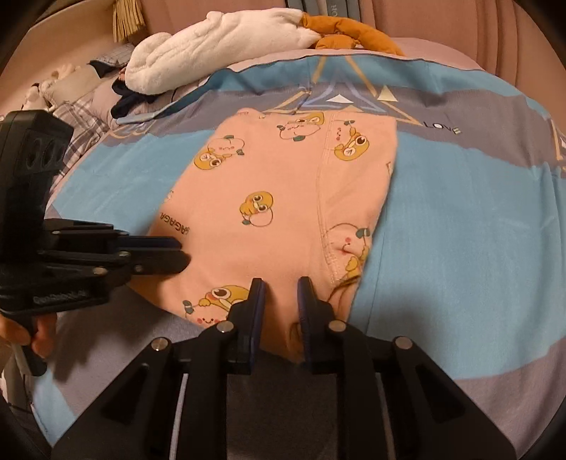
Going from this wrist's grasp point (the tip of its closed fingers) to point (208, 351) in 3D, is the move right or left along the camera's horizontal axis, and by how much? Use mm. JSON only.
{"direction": "left", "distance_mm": 27}

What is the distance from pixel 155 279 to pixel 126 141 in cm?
50.3

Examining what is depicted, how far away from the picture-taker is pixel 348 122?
173 mm

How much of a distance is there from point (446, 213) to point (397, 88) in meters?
0.255

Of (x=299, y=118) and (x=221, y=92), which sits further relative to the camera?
(x=221, y=92)

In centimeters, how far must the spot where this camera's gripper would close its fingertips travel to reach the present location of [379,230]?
7.0

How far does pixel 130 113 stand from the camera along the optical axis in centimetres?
52.2

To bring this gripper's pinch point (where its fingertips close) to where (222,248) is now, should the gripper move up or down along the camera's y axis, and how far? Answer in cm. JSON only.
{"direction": "up", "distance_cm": 2.4}

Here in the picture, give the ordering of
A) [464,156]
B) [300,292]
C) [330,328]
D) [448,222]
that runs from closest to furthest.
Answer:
[330,328] → [300,292] → [448,222] → [464,156]

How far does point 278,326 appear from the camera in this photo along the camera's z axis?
0.106m

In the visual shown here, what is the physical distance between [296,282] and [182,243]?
0.092m

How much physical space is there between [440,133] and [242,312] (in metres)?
0.281

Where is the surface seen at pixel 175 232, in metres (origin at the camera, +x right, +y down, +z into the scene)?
(-0.087, 0.002, 0.157)

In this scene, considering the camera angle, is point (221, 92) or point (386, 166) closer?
point (386, 166)

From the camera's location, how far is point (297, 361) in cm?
9.8

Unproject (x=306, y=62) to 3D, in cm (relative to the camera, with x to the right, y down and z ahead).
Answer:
(3.7, -28.7, 28.5)

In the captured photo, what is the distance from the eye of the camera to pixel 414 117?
22.7 centimetres

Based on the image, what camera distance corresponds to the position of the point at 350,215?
0.130 m

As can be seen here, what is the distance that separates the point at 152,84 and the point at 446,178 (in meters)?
0.637

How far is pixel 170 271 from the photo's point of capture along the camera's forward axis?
13.5cm

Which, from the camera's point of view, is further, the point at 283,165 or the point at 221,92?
the point at 221,92

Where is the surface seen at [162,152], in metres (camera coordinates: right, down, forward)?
(-0.192, -0.122, 0.283)

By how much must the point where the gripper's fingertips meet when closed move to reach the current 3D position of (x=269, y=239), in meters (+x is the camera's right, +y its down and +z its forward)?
(-0.011, -0.031, 0.005)

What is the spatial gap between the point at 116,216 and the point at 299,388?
260 mm

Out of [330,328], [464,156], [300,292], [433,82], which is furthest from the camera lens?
[433,82]

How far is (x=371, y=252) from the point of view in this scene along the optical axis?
122 millimetres

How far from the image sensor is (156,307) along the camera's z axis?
0.128 metres
